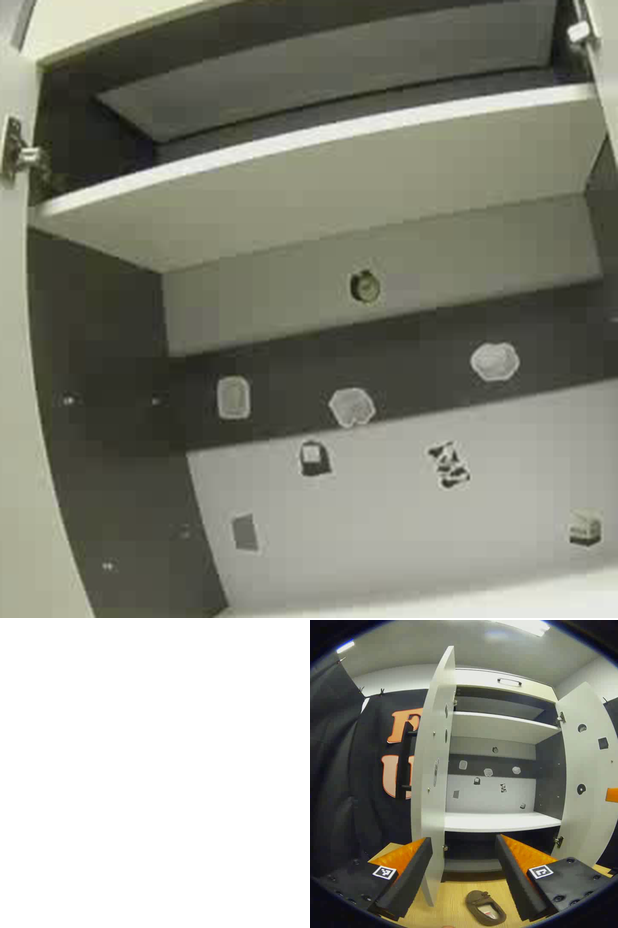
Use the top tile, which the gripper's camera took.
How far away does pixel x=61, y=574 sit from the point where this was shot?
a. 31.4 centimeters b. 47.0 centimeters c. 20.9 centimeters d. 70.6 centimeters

b

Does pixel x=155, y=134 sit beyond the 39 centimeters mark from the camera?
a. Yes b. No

a

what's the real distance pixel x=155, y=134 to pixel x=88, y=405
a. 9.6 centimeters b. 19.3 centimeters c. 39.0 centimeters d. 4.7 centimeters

c

